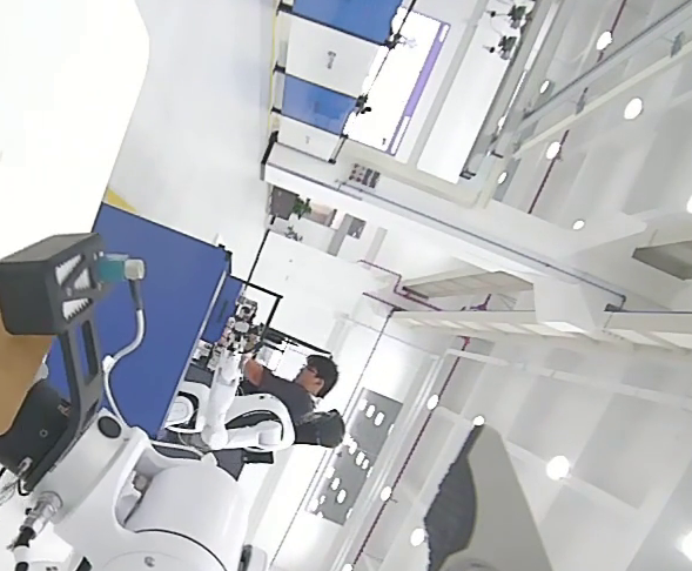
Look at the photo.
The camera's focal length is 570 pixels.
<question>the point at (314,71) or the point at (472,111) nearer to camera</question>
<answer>The point at (314,71), I think.</answer>
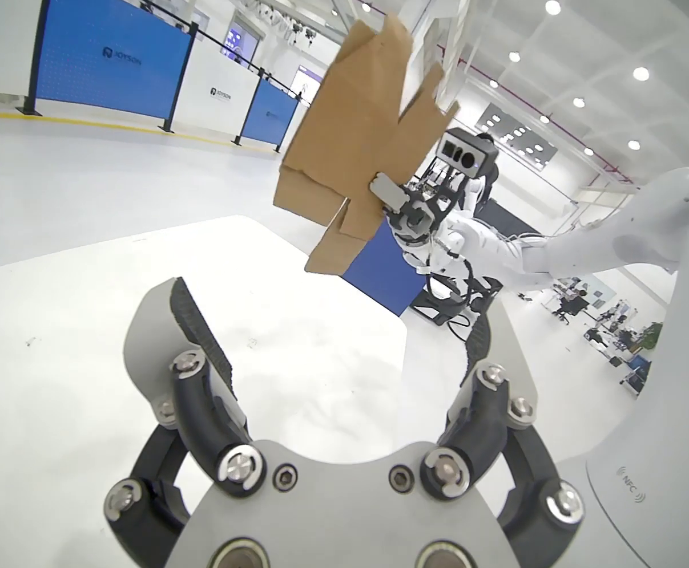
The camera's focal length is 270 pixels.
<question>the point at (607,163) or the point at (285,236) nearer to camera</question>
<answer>The point at (285,236), I think.</answer>
